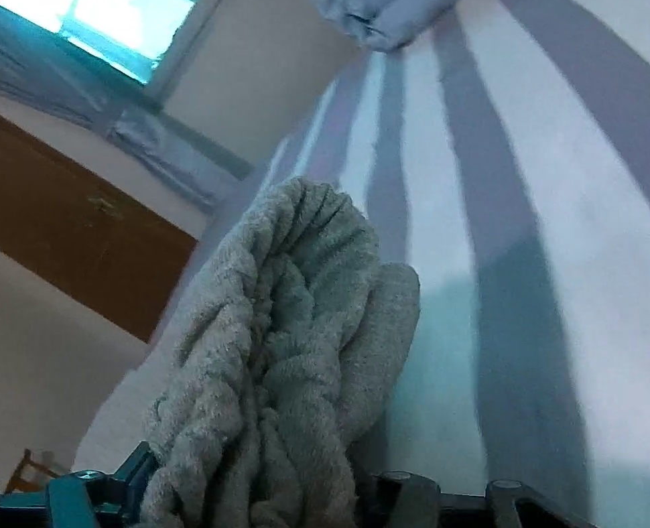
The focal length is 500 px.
**Question:** Does point [557, 197] appear closer to the camera than point [299, 114] in this picture?
(A) No
(B) Yes
**Answer:** B

**Question:** How much further from the lens than point [642, 321] is point [76, 165]?
(A) 226.7 inches
(B) 406.8 inches
(C) 70.4 inches
(D) 126.4 inches
**Answer:** C

**Question:** Say the depth of point [208, 32].
(A) 62.4 inches
(B) 123.3 inches
(C) 31.6 inches
**Answer:** A

**Question:** How far does point [513, 121] lie from the point of view of this shot?
(A) 3.6 inches
(B) 5.5 inches
(C) 12.9 inches
(D) 8.4 inches
**Answer:** C

**Question:** So how far away from us is point [539, 41] in this picture?
(A) 21.4 inches
(B) 14.0 inches
**Answer:** B

**Question:** How long would a straight line from point [76, 165] to point [513, 121] be?
(A) 315.1 inches
(B) 40.6 inches
(C) 159.1 inches
(D) 80.3 inches
**Answer:** D

